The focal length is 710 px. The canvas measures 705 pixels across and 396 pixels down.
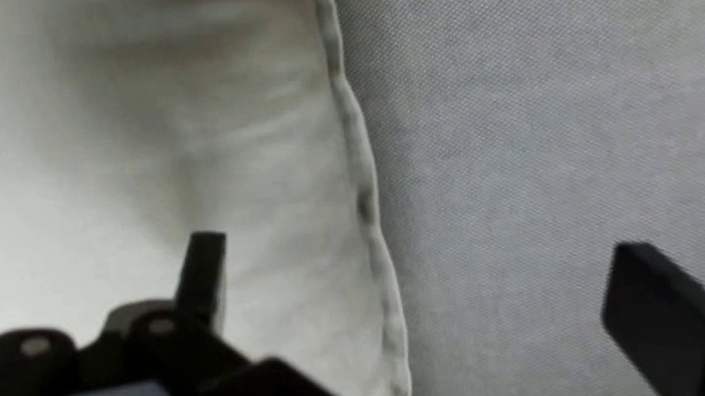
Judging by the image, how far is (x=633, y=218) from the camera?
10.53 inches

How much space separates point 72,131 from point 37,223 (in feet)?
0.094

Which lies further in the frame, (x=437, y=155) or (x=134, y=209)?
(x=437, y=155)

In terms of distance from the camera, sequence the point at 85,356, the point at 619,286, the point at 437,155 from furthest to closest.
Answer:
the point at 437,155 → the point at 619,286 → the point at 85,356

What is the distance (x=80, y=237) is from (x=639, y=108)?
0.188 meters

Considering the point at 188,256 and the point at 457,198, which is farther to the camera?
the point at 457,198

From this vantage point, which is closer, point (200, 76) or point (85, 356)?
point (85, 356)

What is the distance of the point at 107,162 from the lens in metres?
0.186

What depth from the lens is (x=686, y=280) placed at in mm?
145

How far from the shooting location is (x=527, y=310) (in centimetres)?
28.6

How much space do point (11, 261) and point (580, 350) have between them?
0.213 meters

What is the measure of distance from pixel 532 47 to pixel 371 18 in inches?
2.19

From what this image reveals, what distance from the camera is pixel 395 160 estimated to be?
0.886 ft

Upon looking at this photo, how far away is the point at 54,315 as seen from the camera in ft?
0.649

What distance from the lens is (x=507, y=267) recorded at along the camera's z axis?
280 millimetres

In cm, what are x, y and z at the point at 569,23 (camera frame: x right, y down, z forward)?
(7.2, -5.9, 25.0)

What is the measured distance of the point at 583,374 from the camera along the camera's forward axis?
0.294 metres

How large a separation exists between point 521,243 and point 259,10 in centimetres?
13.8

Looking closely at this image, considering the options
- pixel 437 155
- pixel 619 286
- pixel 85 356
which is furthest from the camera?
pixel 437 155

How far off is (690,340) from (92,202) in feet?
0.470

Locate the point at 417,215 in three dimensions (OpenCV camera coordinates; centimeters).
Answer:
(2.4, 0.7, 27.6)

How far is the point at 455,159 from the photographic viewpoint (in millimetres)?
268

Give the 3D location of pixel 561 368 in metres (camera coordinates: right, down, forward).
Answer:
(0.082, 0.068, 0.294)
